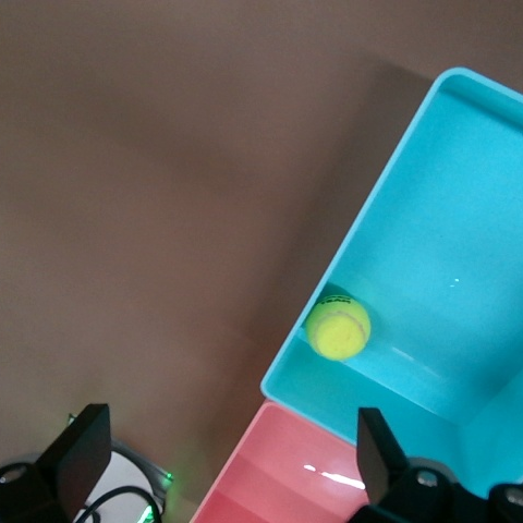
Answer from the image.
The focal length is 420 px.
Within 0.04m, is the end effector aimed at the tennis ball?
No
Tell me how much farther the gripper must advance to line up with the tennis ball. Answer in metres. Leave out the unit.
0.248
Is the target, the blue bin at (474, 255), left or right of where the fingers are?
right
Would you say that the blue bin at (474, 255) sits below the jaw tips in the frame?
No
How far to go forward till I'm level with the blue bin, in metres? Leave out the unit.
0.245
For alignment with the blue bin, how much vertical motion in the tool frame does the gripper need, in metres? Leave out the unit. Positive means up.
0.039
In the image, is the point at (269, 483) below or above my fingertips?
Below
